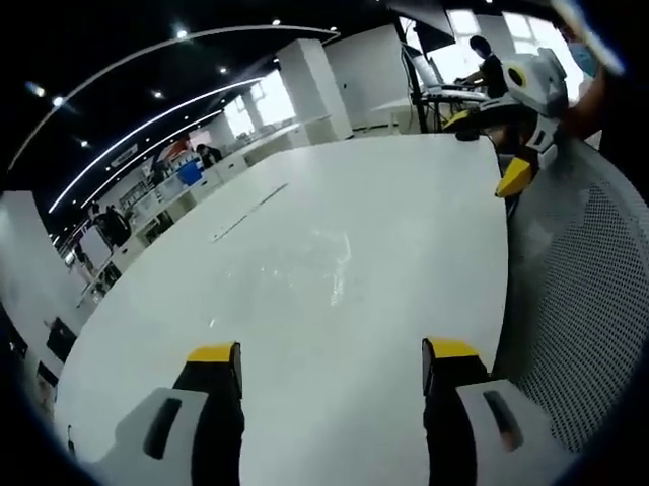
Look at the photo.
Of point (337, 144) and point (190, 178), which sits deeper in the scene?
Checking point (337, 144) against point (190, 178), the farther from the camera turns out to be point (190, 178).
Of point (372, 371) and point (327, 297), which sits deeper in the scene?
Checking point (372, 371) against point (327, 297), the farther from the camera turns out to be point (327, 297).
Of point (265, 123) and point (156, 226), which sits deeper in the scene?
Checking point (265, 123) against point (156, 226), the farther from the camera turns out to be point (265, 123).
